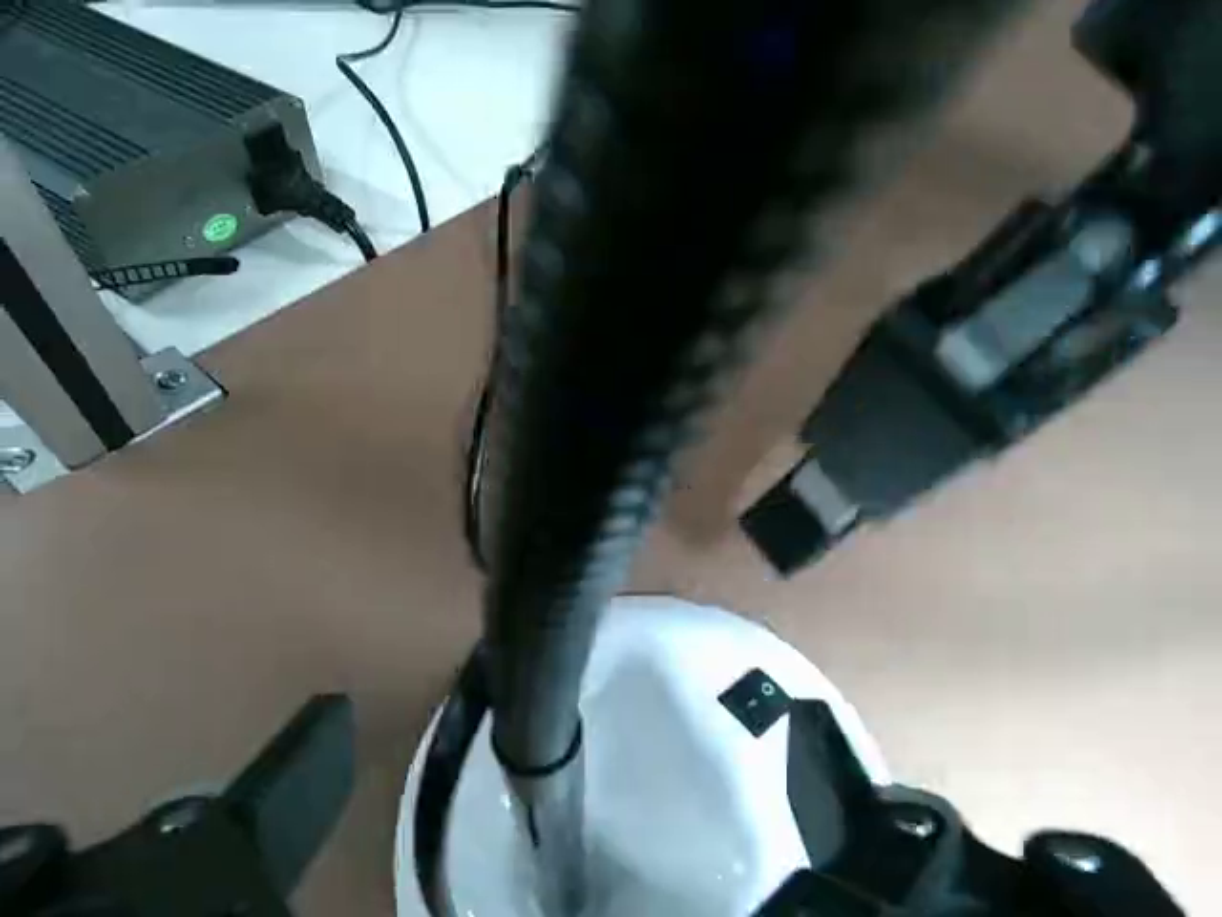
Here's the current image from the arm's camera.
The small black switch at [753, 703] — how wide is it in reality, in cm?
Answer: 1.7 cm
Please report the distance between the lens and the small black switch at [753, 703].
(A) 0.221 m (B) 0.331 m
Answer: (A) 0.221 m
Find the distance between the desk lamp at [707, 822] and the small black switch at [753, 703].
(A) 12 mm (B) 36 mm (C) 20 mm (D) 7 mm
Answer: (B) 36 mm
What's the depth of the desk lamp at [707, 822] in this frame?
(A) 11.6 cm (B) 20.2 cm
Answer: (B) 20.2 cm
